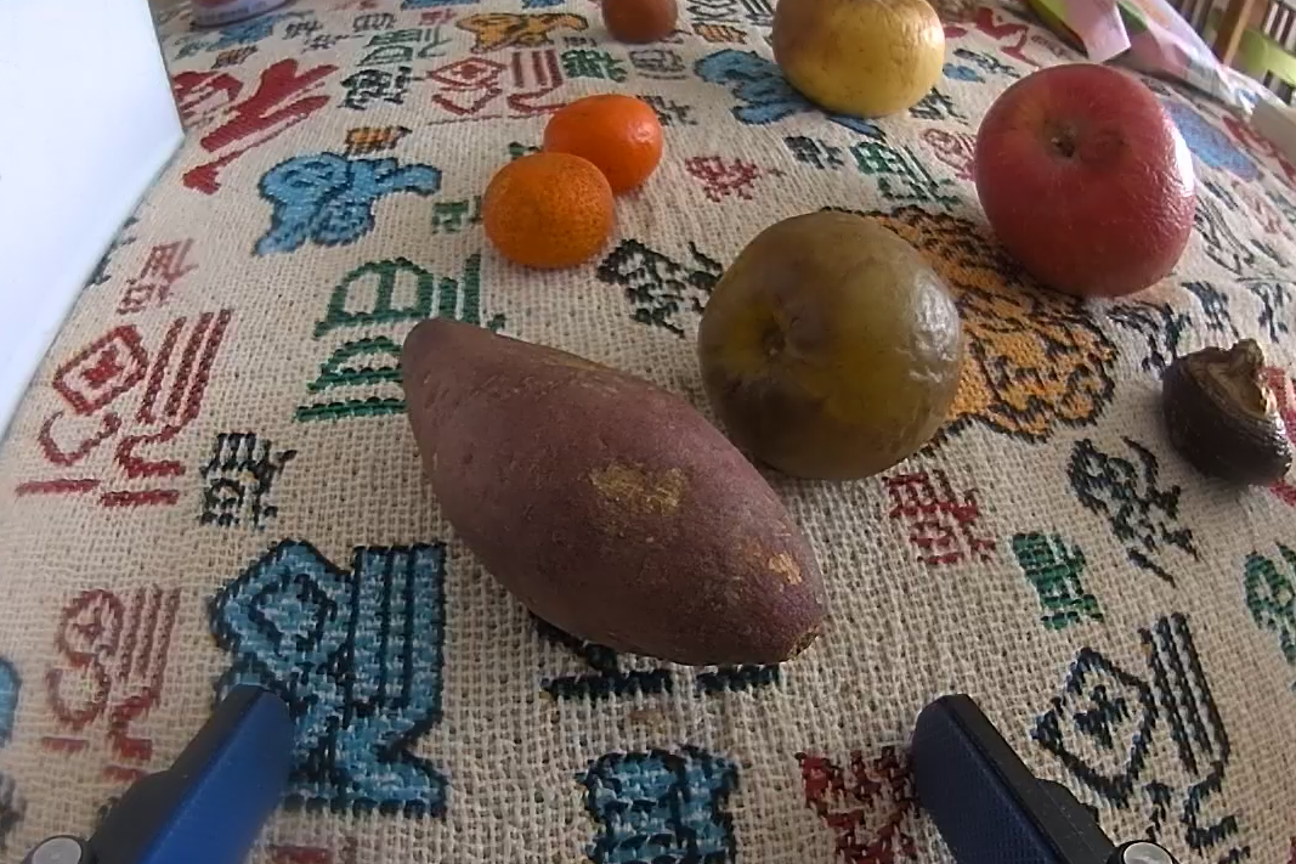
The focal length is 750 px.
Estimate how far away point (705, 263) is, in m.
0.19
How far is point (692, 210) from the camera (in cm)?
19.8
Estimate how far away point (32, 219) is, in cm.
15.2
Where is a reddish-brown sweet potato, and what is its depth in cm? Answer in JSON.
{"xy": [583, 484], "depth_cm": 9.7}
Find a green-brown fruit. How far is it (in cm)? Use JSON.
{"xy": [833, 340], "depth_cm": 11.4}
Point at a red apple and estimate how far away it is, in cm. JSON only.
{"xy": [1082, 165], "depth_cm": 14.8}
